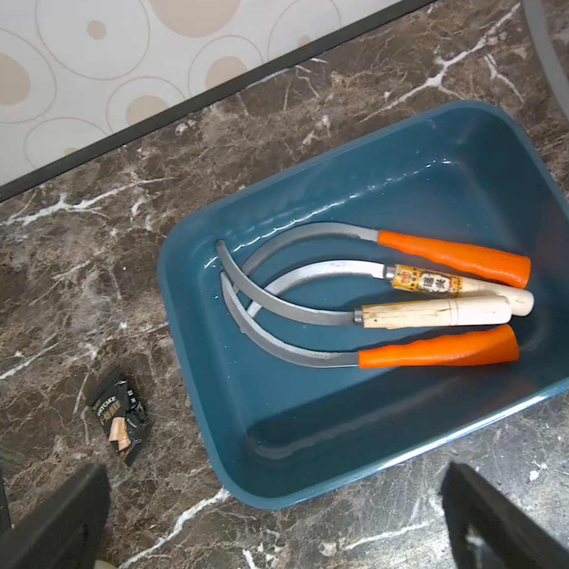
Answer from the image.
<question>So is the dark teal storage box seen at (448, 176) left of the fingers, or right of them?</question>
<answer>right</answer>
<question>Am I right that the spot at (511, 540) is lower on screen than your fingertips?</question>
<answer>yes</answer>
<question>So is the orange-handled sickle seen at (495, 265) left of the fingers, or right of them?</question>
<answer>right</answer>
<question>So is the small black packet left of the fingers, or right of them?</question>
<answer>left</answer>
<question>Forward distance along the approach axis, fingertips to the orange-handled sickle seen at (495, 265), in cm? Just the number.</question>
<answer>24.2</answer>
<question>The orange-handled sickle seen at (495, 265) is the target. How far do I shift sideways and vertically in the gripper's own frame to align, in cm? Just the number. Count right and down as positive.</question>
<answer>(21.2, 4.2)</answer>
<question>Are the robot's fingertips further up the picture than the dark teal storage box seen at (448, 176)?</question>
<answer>no</answer>
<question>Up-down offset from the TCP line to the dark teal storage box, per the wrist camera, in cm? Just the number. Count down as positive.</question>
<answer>-2.3</answer>
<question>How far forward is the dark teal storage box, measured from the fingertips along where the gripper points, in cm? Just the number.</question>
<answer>31.5</answer>
